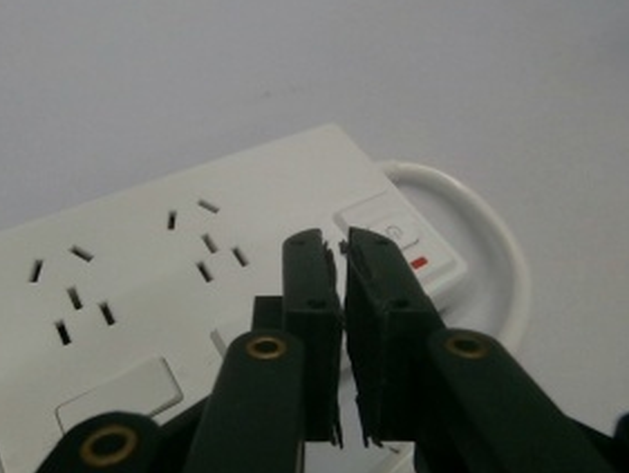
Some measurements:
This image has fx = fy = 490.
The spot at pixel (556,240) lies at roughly 22.3 centimetres from the camera.
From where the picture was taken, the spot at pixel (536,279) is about 20.8 centimetres away.
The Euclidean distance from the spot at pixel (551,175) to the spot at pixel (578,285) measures 6.6 centimetres.
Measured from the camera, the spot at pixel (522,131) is 27.0 centimetres away.
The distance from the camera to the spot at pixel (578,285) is 21.0 centimetres.
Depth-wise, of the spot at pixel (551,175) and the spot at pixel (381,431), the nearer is the spot at pixel (381,431).
